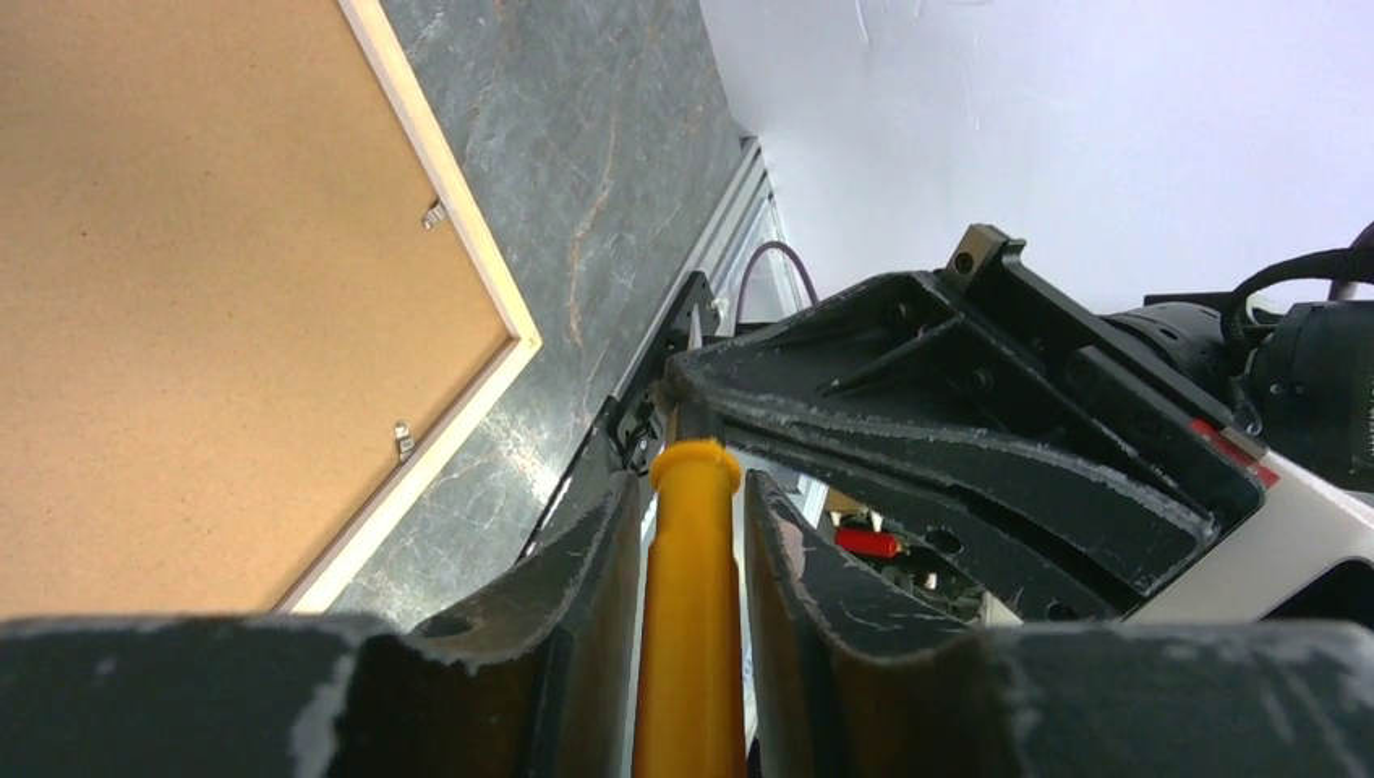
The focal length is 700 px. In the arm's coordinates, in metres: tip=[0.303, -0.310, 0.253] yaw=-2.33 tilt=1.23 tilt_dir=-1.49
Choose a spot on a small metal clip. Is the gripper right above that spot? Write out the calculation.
Small metal clip: pixel (402, 430)
Going straight down, the gripper lands at: (140, 413)
Error right in the picture ≈ 0.123 m
Error up in the picture ≈ -0.025 m
Picture right, in the arm's axes = (cos(yaw), sin(yaw)) = (cos(-2.33), sin(-2.33)) = (-0.688, -0.725)
Picture up, in the arm's axes = (-sin(yaw), cos(yaw)) = (0.725, -0.688)
Move = error right · picture right + error up · picture up = 0.123 · (-0.688, -0.725) + (-0.025) · (0.725, -0.688) = (-0.103, -0.072) m
Target = tip + move = (0.303, -0.310) + (-0.103, -0.072) = (0.200, -0.382) m
Distance to move = √((-0.103)² + (-0.072)²) = 0.126 m
Lined up (within 0.02 m)? 0.126 ≥ 0.02, so no
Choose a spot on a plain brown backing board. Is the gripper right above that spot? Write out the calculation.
Plain brown backing board: pixel (245, 316)
Going straight down, the gripper lands at: (140, 413)
Error right in the picture ≈ 0.040 m
Error up in the picture ≈ 0.035 m
Picture right, in the arm's axes = (cos(yaw), sin(yaw)) = (cos(-2.33), sin(-2.33)) = (-0.688, -0.725)
Picture up, in the arm's axes = (-sin(yaw), cos(yaw)) = (0.725, -0.688)
Move = error right · picture right + error up · picture up = 0.040 · (-0.688, -0.725) + 0.035 · (0.725, -0.688) = (-0.002, -0.053) m
Target = tip + move = (0.303, -0.310) + (-0.002, -0.053) = (0.301, -0.363) m
Distance to move = √((-0.002)² + (-0.053)²) = 0.053 m
Lined up (within 0.02 m)? 0.053 ≥ 0.02, so no
